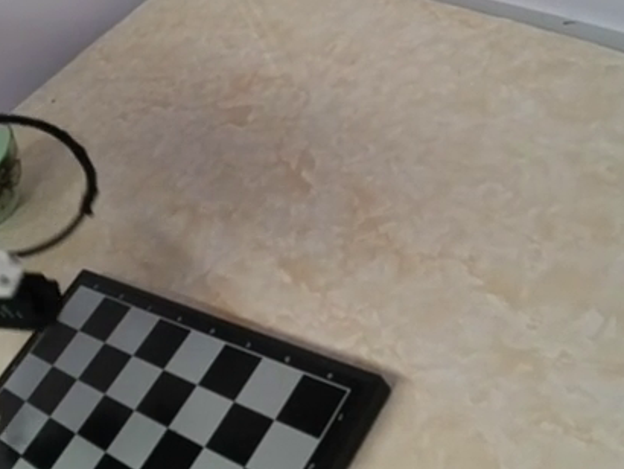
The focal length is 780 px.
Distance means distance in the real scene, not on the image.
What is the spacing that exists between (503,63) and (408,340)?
248mm

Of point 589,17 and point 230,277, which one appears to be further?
point 589,17

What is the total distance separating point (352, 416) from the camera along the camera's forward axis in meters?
0.411

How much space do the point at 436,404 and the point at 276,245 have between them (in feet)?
0.594

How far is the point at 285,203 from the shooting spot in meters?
0.572

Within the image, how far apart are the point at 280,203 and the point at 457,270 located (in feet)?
0.524

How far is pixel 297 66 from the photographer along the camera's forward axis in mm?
689

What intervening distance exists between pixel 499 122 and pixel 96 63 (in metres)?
0.518

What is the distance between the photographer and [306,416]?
422mm

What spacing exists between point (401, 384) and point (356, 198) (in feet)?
0.517

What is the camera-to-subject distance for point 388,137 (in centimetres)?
57.4

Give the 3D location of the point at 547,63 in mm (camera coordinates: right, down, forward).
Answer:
(175, -127, 558)

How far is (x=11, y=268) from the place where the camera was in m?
0.439

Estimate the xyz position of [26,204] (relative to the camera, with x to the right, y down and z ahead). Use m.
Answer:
(-0.275, -0.028, 0.720)

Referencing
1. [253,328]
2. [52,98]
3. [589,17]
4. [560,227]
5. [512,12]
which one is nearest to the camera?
[560,227]

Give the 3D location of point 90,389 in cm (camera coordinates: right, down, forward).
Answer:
(-14.7, 10.3, 50.0)

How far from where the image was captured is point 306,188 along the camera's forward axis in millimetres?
574

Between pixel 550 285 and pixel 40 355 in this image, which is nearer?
pixel 550 285

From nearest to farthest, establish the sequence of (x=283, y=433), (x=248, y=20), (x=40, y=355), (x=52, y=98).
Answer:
(x=283, y=433), (x=40, y=355), (x=248, y=20), (x=52, y=98)

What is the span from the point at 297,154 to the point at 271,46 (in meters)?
0.175

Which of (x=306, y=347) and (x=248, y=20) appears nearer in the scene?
(x=306, y=347)

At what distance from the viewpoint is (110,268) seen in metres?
0.603

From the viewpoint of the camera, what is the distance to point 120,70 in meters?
0.828
